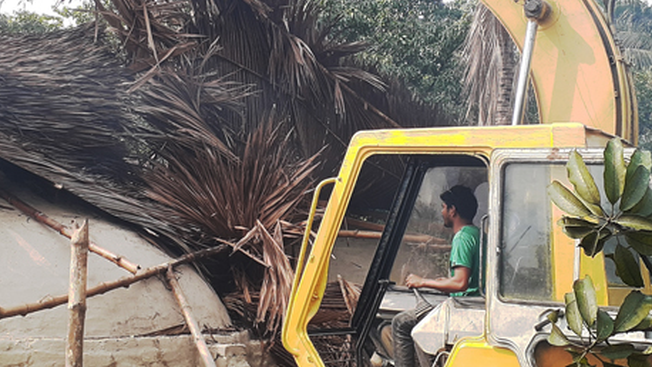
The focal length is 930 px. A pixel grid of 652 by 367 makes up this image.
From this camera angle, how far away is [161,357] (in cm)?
646

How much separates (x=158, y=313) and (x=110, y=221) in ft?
3.31

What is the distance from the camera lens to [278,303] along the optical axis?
23.0 ft

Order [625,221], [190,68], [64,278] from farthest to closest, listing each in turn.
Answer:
1. [190,68]
2. [64,278]
3. [625,221]

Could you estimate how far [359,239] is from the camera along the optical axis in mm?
8879

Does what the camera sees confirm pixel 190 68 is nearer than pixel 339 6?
Yes

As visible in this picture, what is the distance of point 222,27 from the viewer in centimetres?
934

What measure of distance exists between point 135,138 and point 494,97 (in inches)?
260

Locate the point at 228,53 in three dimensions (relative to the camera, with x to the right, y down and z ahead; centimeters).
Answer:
(-99, -133, 939)

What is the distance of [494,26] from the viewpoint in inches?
543

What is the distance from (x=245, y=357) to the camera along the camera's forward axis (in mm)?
6874

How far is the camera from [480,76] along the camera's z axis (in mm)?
14200

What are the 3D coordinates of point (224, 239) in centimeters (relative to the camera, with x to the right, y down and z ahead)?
(-81, 44, 745)

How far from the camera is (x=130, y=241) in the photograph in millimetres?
7202

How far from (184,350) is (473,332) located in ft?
8.00

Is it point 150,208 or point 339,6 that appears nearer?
point 150,208

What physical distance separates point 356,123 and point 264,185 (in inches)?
110

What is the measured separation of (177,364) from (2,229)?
5.50ft

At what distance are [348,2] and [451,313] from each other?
13649 millimetres

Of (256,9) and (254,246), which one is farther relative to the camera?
(256,9)

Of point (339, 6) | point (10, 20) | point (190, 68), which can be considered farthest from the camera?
point (10, 20)

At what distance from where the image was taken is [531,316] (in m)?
4.61

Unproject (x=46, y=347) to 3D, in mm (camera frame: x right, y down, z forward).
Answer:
(-1792, 1046, 6056)
